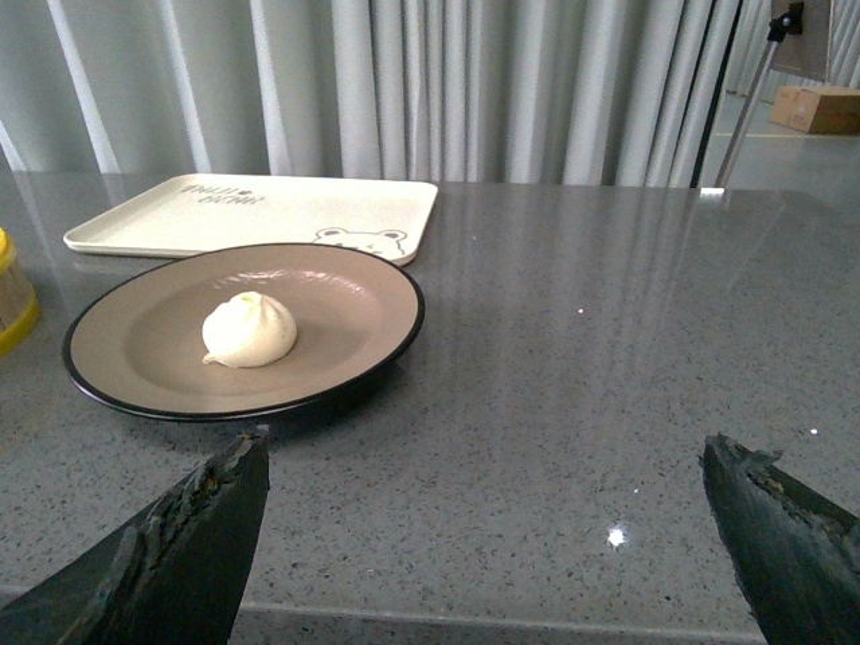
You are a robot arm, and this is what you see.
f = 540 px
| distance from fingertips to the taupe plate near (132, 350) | 0.306 meters |
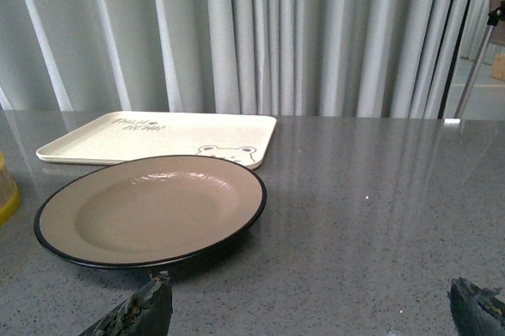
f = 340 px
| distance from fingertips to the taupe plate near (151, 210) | 0.326 meters |
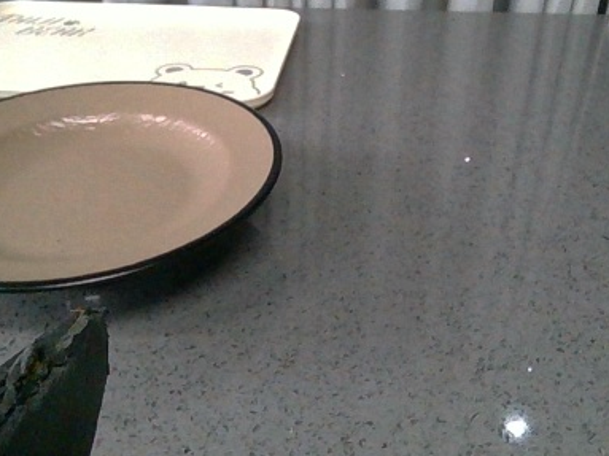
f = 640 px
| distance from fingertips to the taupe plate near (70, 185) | 0.326 meters |
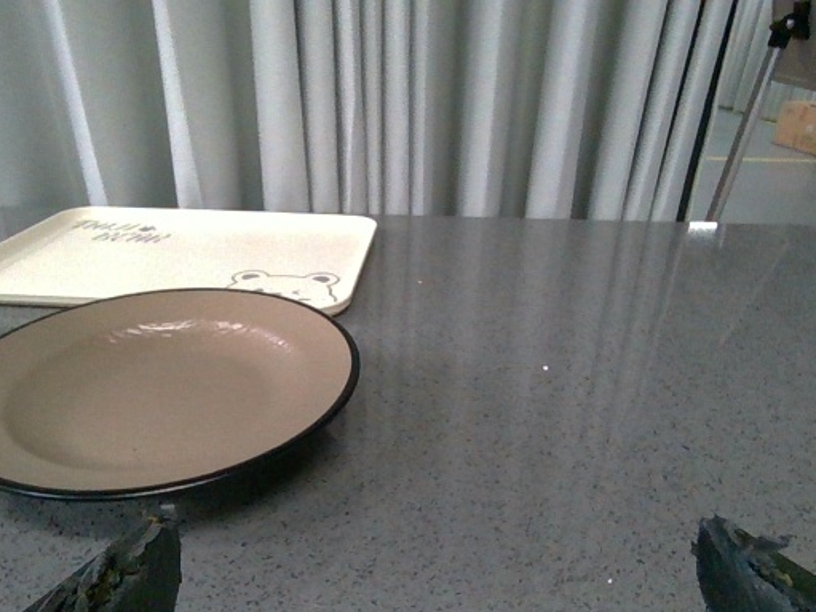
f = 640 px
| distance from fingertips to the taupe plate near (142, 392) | 0.324 meters |
